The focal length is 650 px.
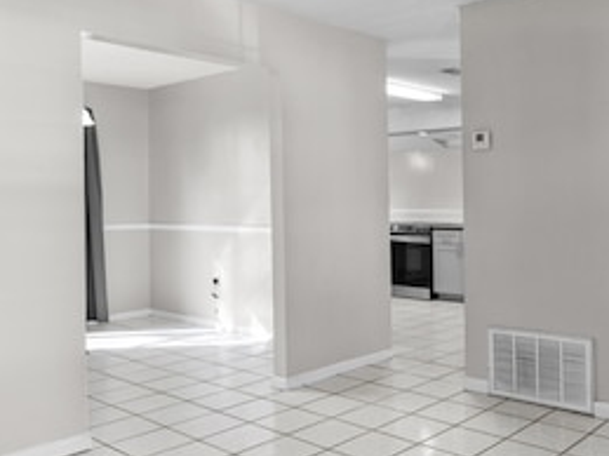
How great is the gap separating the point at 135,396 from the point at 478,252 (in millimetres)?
2614

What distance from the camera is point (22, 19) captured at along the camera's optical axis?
3.67m

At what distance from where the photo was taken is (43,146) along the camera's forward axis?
3.77m

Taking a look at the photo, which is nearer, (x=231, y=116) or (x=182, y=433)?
(x=182, y=433)

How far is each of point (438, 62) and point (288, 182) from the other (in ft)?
8.23

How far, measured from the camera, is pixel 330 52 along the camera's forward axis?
5.08 meters

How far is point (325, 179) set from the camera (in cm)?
508

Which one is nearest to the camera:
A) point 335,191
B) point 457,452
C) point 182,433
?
point 457,452

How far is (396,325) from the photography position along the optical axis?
23.3 ft

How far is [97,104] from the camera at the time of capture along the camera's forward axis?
25.7ft

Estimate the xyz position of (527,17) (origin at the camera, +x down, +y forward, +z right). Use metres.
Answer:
(-1.40, 4.01, 1.48)

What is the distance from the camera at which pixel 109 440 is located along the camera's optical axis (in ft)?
13.4

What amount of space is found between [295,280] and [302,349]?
0.51 metres

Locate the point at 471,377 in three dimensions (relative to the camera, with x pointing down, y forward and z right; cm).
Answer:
(106, 452, 121)

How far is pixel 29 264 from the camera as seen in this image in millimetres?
3760

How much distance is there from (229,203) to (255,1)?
9.52 feet

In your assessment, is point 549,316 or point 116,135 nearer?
point 549,316

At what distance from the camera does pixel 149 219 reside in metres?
8.31

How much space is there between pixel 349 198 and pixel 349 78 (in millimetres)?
973

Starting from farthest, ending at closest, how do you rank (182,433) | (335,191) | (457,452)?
(335,191)
(182,433)
(457,452)

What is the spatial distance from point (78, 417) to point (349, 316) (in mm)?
2086

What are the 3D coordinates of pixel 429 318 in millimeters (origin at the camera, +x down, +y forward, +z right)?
(1034, 7402, 1483)

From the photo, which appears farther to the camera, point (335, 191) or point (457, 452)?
point (335, 191)
